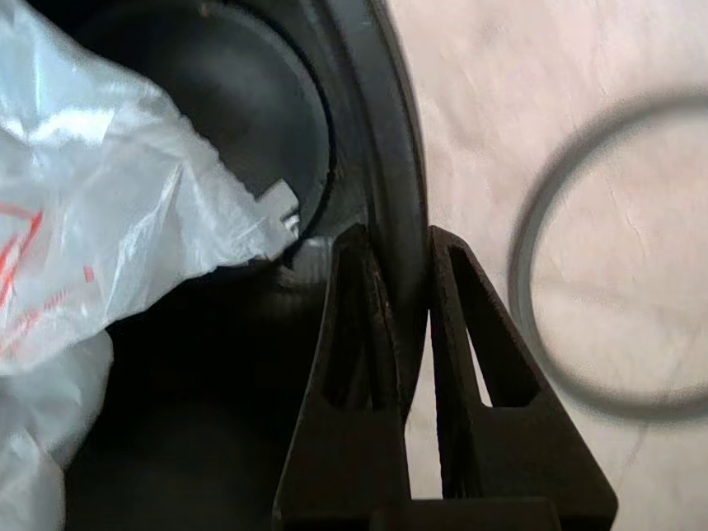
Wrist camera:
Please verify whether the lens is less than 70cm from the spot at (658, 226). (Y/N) Y
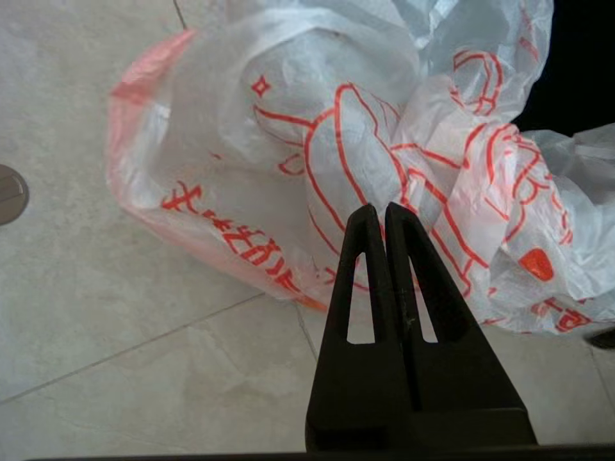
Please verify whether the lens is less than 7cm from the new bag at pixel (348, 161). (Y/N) N
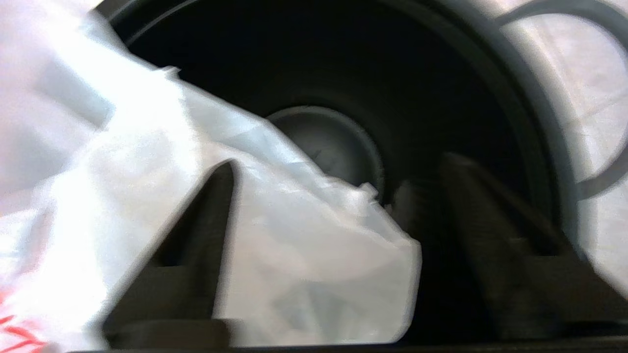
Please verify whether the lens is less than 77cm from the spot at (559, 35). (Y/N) Y
